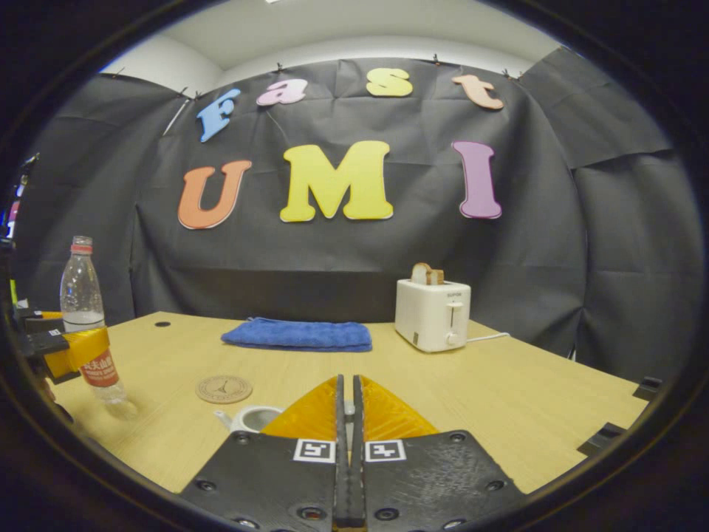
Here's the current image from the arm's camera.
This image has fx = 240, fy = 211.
[request] Compute the depth of the surface at column 201, row 188 in camera coordinates.
[reply] Its depth is about 83 cm.
[request] Which is farther out, the surface at column 430, row 456 or the surface at column 509, row 219?
[reply] The surface at column 509, row 219, by depth.
[request] How far does the surface at column 168, row 224 lie from the point of view of this shot?
[reply] It's about 81 cm away.
